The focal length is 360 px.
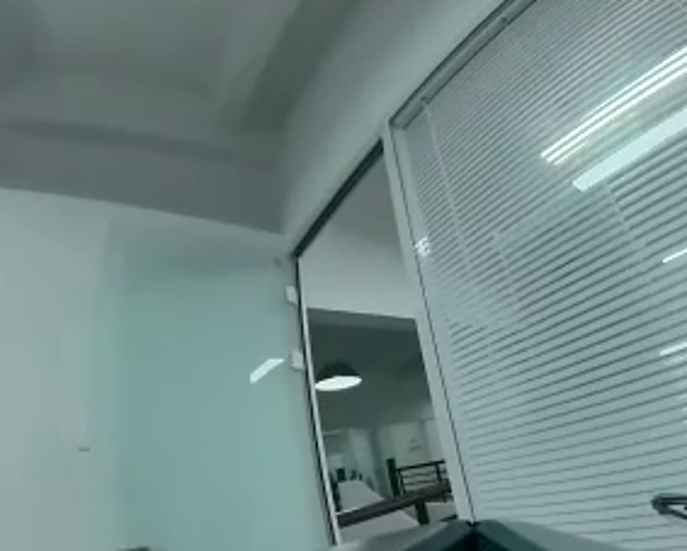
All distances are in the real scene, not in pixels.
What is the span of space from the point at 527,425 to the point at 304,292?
4.788ft

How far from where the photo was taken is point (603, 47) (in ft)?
2.133

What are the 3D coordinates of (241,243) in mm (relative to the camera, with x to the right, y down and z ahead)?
(-508, -159, 1897)

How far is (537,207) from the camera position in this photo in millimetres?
757

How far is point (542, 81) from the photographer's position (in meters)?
0.796

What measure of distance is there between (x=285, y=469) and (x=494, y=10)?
1830mm

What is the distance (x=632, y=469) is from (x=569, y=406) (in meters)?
0.178

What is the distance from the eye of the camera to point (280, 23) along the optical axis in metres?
1.816

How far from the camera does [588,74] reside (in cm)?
68.0

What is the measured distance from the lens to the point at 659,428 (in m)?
0.442

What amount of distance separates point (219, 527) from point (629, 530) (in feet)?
4.530

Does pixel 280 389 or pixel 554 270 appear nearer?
pixel 554 270

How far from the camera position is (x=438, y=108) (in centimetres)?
113.9

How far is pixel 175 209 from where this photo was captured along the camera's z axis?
1888mm

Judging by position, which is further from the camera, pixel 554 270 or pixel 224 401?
pixel 224 401

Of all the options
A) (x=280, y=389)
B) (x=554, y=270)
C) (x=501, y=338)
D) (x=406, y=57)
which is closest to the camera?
(x=554, y=270)

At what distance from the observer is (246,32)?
1873 millimetres

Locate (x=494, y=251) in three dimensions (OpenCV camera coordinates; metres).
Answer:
(0.362, -0.067, 0.848)

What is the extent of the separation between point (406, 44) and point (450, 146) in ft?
1.792

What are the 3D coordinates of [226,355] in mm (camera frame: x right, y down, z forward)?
(-510, 333, 1600)

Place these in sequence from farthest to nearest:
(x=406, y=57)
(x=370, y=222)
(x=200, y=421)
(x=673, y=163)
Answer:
(x=370, y=222)
(x=200, y=421)
(x=406, y=57)
(x=673, y=163)

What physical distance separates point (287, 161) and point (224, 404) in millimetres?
1396
